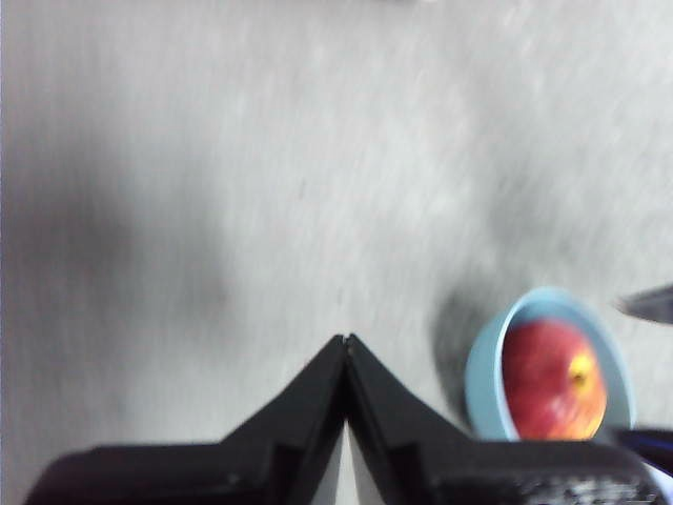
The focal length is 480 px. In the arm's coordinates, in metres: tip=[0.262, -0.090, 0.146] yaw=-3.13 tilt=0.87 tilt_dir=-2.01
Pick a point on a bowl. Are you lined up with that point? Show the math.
Bowl: at (486, 368)
Where the gripper would land, going straight down: (223, 400)
Gap right in the image ~ 0.141 m
Gap up in the image ~ 0.019 m
Image right, in the arm's axes = (cos(yaw), sin(yaw)) = (cos(-3.13), sin(-3.13)) = (-1.000, -0.012)
Image up, in the arm's axes = (-sin(yaw), cos(yaw)) = (0.012, -1.000)
Move = gap right * image right + gap up * image up = 0.141 * (-1.000, -0.012) + 0.019 * (0.012, -1.000) = (-0.141, -0.021) m
New position = tip + move = (0.262, -0.090) + (-0.141, -0.021) = (0.121, -0.111) m
Distance to move = sqrt((-0.141)**2 + (-0.021)**2) = 0.143 m
Lined up (within 0.02 m)? 0.143 >= 0.02, so no
